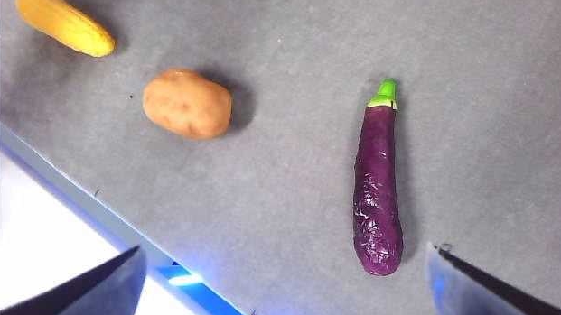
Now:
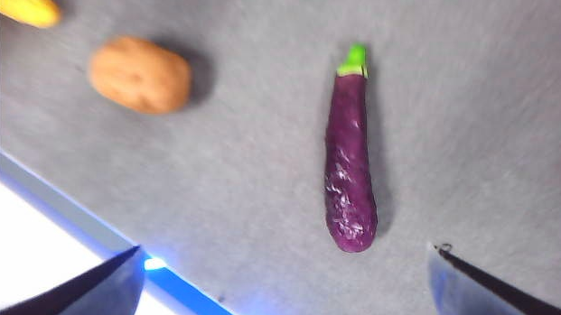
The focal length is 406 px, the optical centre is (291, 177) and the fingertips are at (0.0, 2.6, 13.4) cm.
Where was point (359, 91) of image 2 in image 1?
[387, 122]
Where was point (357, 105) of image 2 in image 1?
[385, 135]
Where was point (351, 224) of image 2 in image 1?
[377, 248]
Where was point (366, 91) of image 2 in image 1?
[395, 123]
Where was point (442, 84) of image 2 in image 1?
[468, 118]
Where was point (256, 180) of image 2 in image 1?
[289, 204]
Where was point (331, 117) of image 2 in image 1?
[360, 146]
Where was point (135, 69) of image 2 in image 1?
[183, 98]
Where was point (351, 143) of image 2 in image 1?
[379, 171]
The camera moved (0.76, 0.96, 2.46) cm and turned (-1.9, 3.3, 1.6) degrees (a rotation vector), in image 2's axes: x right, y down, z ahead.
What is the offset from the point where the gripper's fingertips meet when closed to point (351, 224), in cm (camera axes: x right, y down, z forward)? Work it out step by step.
In image 1: (377, 248)
Lens distortion: small
Corrected for the turn = (377, 248) rotated by (1.9, -3.3, -1.6) degrees = (354, 231)
Parallax in y = 231 - 224 = 7 px, too small to triangulate
Depth by eye ≈ 31.6 cm
Right of the camera = (x - centre x) * depth / focal length = (351 - 291) * 31.6 / 406 = 4.7 cm
Down from the camera = (y - centre y) * depth / focal length = (224 - 177) * 31.6 / 406 = 3.7 cm
Offset = (right, down, depth) - fingertips = (4.7, 3.7, 31.6) - (0.0, 2.6, 13.4) = (4.7, 1.1, 18.2) cm
Is that point where the fingertips would close? no
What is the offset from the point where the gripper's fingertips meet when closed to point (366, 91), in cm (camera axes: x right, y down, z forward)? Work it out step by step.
In image 1: (395, 123)
Lens distortion: small
Corrected for the turn = (395, 123) rotated by (1.9, -3.3, -1.6) degrees = (369, 107)
Parallax in y = 107 - 91 = 16 px
Pixels from centre = 107 - 177 = -70 px
Depth = (focal length * move down - pixels from centre * move ahead) / parallax = (406 * 0.96 - (-70) * 2.46) / 16 = (389.76 - (-172.2)) / 16 = 561.96 / 16 = 35.1 cm
Right of the camera = (x - centre x) * depth / focal length = (366 - 291) * 35.1 / 406 = 6.5 cm
Down from the camera = (y - centre y) * depth / focal length = (91 - 177) * 35.1 / 406 = -7.4 cm
Offset = (right, down, depth) - fingertips = (6.5, -7.4, 35.1) - (0.0, 2.6, 13.4) = (6.5, -10.0, 21.7) cm
Is that point where the fingertips would close? no
